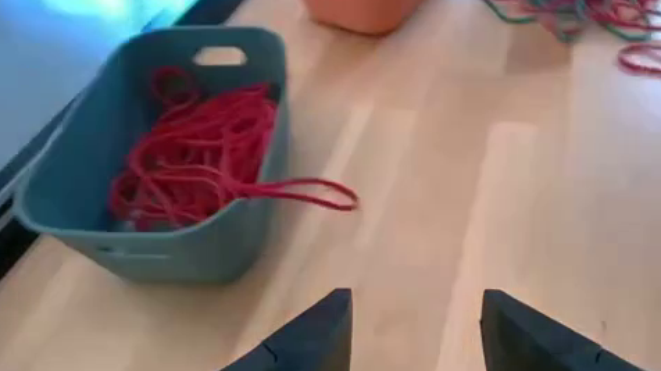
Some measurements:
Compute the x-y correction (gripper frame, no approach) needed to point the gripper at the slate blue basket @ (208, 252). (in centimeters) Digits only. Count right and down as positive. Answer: -8.7, 2.3
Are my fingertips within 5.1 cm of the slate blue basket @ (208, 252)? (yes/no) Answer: No
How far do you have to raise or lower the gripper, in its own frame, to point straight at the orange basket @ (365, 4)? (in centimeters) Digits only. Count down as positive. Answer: -10.1
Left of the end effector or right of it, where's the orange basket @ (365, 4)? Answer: left
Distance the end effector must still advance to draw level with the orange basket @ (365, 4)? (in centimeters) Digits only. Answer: 28.0
